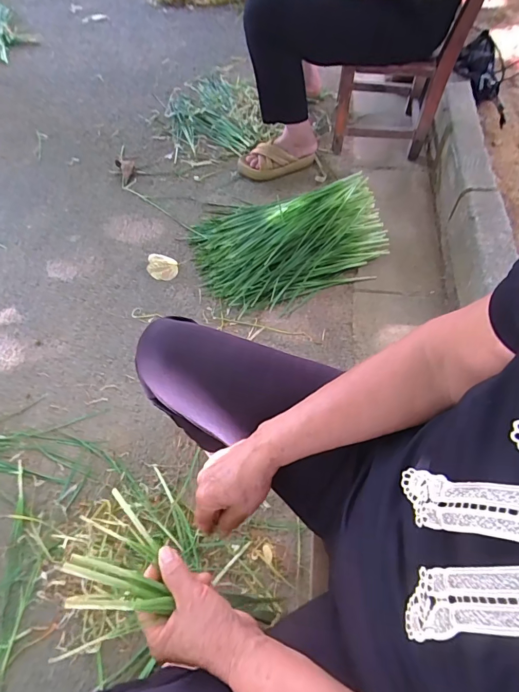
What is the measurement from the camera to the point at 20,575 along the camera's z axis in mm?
733

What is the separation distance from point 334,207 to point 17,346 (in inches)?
33.62

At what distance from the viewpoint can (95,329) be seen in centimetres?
100.4

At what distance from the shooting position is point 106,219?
3.907 feet

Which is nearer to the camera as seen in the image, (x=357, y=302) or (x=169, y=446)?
(x=169, y=446)

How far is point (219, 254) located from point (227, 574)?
73.9 centimetres

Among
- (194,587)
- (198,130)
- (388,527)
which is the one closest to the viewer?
(388,527)

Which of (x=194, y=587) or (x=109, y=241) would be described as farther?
(x=109, y=241)

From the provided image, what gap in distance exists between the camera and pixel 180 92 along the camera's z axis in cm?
155.8

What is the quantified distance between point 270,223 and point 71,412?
0.654 meters

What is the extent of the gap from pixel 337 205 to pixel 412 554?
903 millimetres

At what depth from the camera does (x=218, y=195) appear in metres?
1.246

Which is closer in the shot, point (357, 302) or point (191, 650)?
point (191, 650)

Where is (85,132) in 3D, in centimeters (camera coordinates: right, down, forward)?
(-61.7, -75.4, 142.3)

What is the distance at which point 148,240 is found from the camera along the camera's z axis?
114.6cm

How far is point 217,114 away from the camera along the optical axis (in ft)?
4.755

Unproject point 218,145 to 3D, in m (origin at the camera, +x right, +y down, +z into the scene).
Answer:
(-0.140, -0.680, 1.366)

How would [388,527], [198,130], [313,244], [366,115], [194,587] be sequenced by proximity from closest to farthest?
[388,527], [194,587], [313,244], [198,130], [366,115]

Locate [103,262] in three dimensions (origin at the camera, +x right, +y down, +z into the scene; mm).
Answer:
(-427, -227, 1101)

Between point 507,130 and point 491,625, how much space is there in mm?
1784

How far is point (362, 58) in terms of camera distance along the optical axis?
1.331 meters

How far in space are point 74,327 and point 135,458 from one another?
384mm

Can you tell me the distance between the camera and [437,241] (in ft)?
3.803
